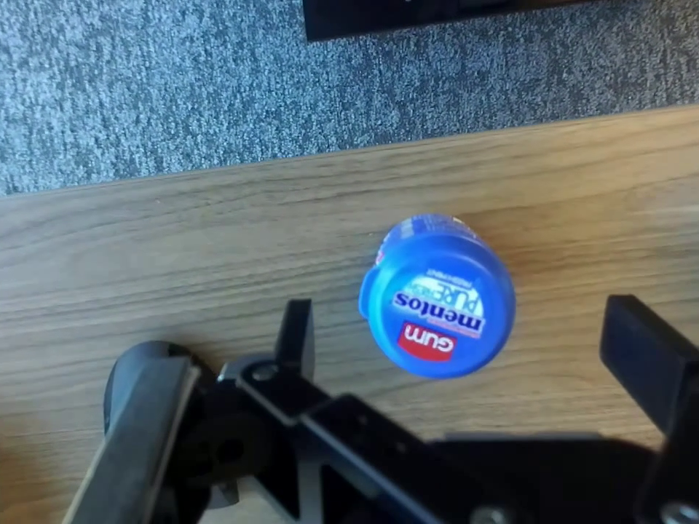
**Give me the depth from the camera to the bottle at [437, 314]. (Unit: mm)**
The camera is 189 mm from the bottle at [437, 314].

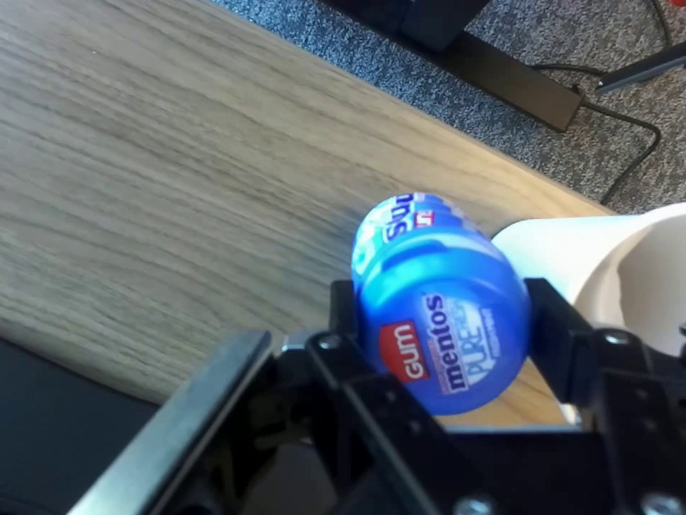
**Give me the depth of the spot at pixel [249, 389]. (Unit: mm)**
The camera is 107 mm from the spot at pixel [249, 389].

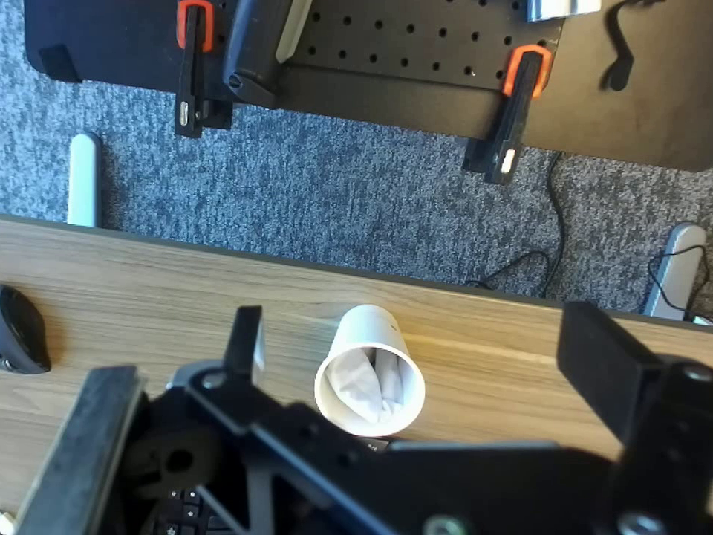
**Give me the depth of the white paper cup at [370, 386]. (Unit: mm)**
The camera is 471 mm from the white paper cup at [370, 386].

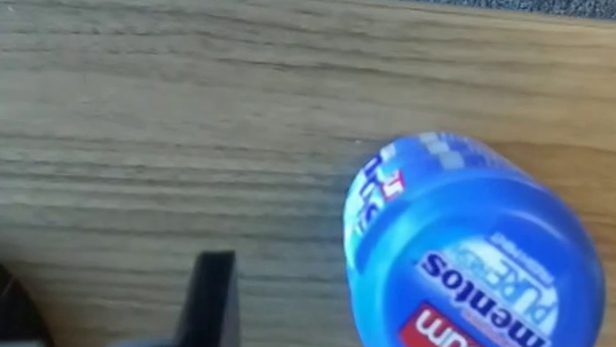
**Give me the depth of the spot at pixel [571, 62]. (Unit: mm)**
The camera is 267 mm from the spot at pixel [571, 62].

